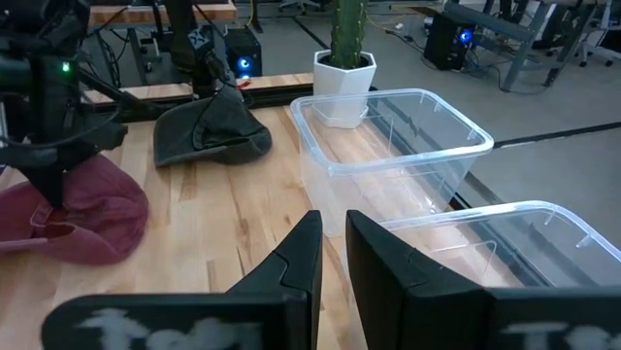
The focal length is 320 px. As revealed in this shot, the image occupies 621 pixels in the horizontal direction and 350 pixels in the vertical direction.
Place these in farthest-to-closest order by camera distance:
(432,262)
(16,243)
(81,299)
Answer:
1. (16,243)
2. (432,262)
3. (81,299)

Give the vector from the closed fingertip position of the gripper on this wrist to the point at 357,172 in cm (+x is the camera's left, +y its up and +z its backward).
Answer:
(-4.7, 2.1, -25.9)

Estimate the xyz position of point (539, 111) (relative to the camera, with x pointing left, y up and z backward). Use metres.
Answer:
(-1.992, 0.544, -2.694)

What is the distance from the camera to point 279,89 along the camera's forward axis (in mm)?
835

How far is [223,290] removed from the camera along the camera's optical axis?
0.398 meters

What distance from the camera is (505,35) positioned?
288.1 cm

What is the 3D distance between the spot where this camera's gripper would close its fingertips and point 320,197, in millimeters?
351

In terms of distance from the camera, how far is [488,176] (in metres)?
1.967

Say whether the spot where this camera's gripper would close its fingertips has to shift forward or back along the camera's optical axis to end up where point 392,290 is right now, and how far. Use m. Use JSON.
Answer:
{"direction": "back", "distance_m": 0.043}

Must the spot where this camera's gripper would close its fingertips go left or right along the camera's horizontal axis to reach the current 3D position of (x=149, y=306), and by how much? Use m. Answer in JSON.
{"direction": "left", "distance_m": 0.028}

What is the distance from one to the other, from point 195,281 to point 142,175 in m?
0.257

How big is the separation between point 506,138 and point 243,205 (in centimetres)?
241.6

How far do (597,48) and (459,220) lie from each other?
455.3cm

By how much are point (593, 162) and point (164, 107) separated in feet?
8.893

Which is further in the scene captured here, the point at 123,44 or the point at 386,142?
the point at 123,44

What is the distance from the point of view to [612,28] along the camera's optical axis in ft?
10.315

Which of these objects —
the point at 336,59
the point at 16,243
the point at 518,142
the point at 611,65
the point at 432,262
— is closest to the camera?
the point at 432,262

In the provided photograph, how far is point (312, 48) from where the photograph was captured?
3746 mm

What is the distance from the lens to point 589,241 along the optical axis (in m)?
0.293

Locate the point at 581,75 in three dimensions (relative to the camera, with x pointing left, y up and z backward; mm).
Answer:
(-3011, 1089, -3433)

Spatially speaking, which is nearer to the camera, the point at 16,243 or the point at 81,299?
the point at 81,299

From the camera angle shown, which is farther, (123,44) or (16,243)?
(123,44)

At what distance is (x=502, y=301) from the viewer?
0.036 meters

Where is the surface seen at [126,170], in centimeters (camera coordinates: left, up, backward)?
(33.1, 0.7, -56.9)

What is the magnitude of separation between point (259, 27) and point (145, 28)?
3144mm

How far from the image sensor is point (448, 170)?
0.429 m

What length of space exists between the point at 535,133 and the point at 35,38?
9.493 feet
